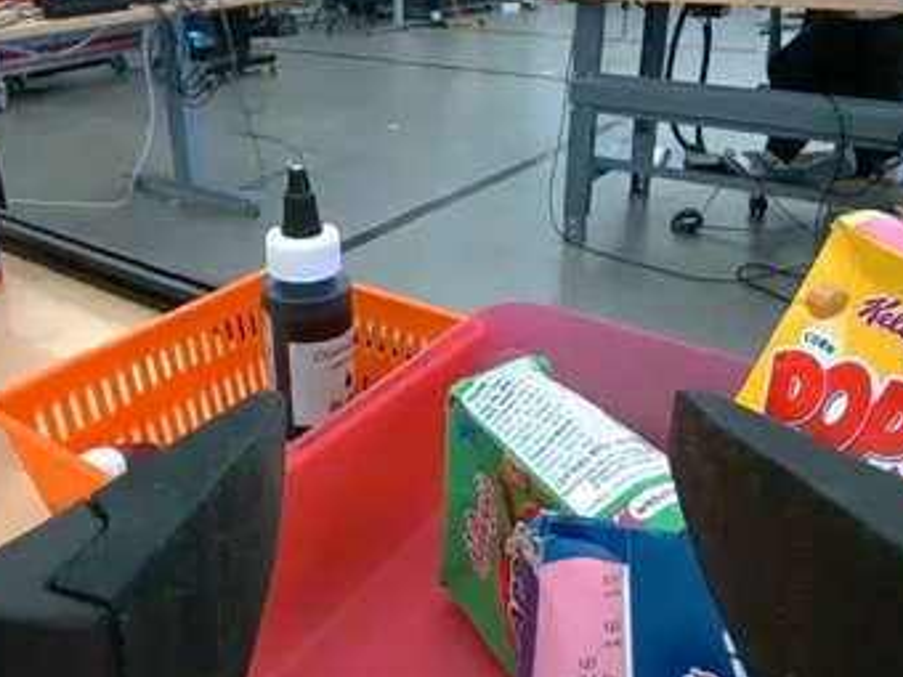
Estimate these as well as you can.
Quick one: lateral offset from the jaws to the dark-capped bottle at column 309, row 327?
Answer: It comes to 41 millimetres left.
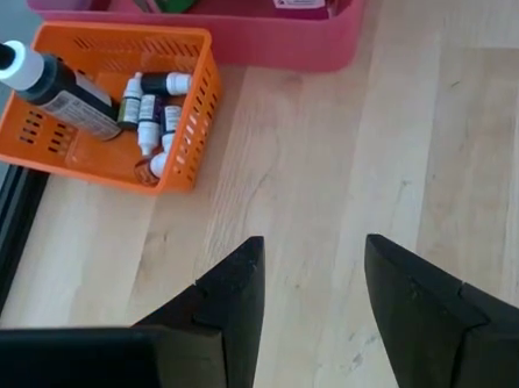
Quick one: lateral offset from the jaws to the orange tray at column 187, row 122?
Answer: It comes to 68 millimetres left.
